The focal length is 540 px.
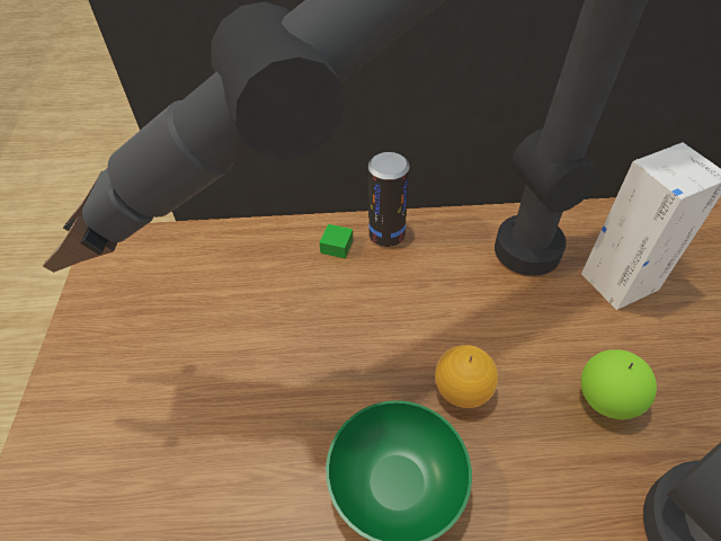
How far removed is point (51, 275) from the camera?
1558 mm

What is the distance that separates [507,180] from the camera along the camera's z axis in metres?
1.252

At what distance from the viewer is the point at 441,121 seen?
43.96 inches

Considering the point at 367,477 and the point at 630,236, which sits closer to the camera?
the point at 367,477

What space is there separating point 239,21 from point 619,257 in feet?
1.732

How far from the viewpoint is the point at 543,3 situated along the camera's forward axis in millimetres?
943

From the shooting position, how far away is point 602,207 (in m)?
0.826

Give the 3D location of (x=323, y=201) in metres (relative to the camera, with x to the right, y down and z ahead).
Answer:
(-0.085, -0.162, 1.269)

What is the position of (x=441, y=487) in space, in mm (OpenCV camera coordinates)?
(83, 222, 558)

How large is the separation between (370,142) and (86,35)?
1.988m

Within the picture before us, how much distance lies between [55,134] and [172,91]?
1230 mm

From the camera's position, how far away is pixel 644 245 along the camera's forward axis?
62.1cm

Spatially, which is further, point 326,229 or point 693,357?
point 326,229

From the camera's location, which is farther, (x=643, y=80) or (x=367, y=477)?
(x=643, y=80)

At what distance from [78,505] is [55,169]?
1611 millimetres

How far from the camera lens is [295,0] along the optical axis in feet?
3.004

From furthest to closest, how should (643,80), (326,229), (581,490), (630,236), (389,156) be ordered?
1. (643,80)
2. (326,229)
3. (389,156)
4. (630,236)
5. (581,490)

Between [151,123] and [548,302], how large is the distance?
53.6cm

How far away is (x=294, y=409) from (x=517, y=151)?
0.406 metres

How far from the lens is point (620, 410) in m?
0.571

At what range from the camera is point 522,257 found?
721mm

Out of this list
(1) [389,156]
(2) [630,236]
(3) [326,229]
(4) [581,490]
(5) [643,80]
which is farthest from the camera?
(5) [643,80]

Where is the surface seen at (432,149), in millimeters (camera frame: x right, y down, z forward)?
(154, -261, 1171)
